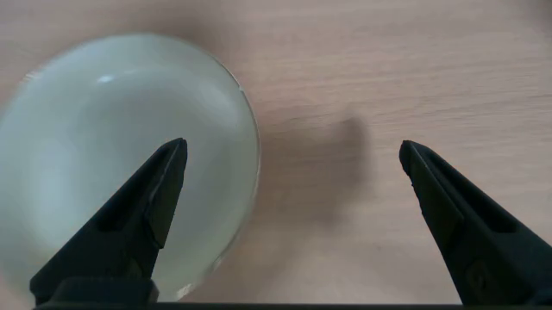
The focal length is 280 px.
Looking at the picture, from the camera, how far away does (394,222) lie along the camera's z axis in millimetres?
118

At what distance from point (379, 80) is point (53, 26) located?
18.8 centimetres

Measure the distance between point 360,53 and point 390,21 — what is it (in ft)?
0.079

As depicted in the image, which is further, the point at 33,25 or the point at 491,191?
the point at 33,25

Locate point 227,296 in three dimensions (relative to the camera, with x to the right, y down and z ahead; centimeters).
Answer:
(-2.0, 6.1, 12.0)

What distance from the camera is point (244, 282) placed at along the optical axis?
0.390 feet

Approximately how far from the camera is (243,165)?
0.131m

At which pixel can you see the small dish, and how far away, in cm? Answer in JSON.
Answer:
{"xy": [103, 137], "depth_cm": 14.3}

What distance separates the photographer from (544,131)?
121 millimetres

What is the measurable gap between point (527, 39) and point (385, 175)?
0.097 meters

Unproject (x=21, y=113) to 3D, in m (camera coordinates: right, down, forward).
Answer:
(-0.132, -0.022, 0.146)

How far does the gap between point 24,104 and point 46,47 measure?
1.57 inches

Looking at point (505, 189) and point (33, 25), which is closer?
point (505, 189)

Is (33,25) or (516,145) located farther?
(33,25)

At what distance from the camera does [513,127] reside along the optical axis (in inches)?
4.84

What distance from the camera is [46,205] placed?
0.138 meters

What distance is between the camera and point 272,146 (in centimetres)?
13.3

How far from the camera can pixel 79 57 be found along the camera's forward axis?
0.143 metres
